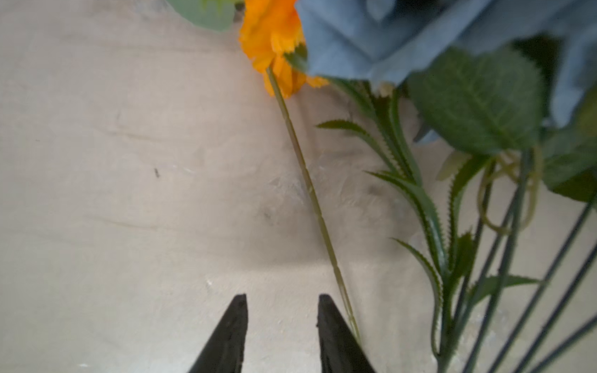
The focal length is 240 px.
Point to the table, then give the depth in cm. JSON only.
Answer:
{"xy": [93, 151], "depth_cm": 12.0}

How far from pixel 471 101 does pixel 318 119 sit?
78 millimetres

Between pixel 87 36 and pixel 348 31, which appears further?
pixel 87 36

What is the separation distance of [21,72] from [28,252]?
3.54 inches

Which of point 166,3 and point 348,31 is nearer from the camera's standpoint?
point 348,31

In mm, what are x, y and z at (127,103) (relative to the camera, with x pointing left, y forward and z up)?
(93, 123, 42)

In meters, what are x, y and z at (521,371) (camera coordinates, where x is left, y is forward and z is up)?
(-0.126, 0.149, -0.098)

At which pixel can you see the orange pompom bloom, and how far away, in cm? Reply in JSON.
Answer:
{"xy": [269, 29], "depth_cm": 9.3}

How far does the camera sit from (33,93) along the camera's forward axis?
0.117 meters

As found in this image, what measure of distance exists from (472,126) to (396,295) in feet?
0.320

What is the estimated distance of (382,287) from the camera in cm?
13.8

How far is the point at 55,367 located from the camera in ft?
0.383

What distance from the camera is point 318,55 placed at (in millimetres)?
71

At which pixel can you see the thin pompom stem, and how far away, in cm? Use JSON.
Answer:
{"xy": [310, 194], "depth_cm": 13.4}

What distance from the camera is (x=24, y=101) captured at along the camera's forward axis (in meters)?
0.116

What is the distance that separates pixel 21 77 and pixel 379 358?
0.787 feet

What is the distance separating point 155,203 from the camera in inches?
4.87

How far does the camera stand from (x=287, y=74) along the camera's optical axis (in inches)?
4.46

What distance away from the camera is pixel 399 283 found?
0.458 ft
